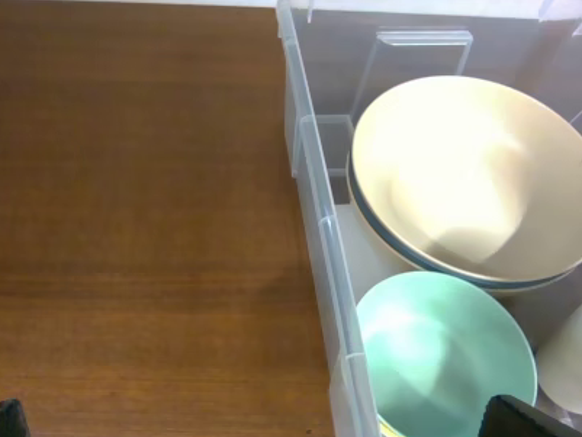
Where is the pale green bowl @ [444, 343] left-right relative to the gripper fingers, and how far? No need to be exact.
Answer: 0.14 m right
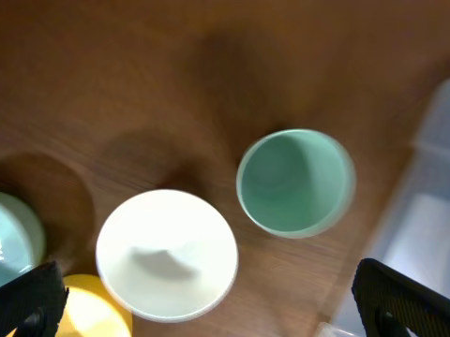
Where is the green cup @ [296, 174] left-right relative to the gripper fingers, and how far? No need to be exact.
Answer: 0.08 m right
